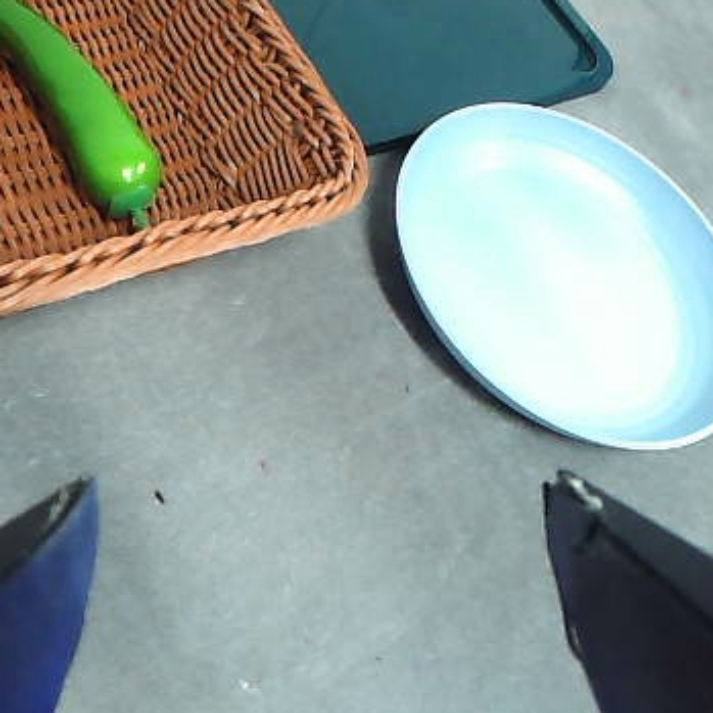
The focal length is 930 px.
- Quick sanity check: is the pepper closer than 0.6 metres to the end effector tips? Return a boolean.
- true
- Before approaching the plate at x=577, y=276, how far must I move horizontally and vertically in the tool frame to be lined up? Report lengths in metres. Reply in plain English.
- The in-plane displacement from the gripper axis to the plate at x=577, y=276 amounts to 0.13 metres right and 0.07 metres down.
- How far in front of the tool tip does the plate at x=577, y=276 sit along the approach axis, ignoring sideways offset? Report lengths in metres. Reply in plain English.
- The along-axis distance from the fingertips to the plate works out to 0.34 metres.
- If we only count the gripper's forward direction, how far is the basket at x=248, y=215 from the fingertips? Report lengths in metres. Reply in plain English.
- Along the tool axis, the basket sits beyond the tool tip by 0.21 metres.
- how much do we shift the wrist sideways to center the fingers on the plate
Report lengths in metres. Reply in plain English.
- The horizontal offset in the image from the tool tip to the plate is 0.13 metres right.
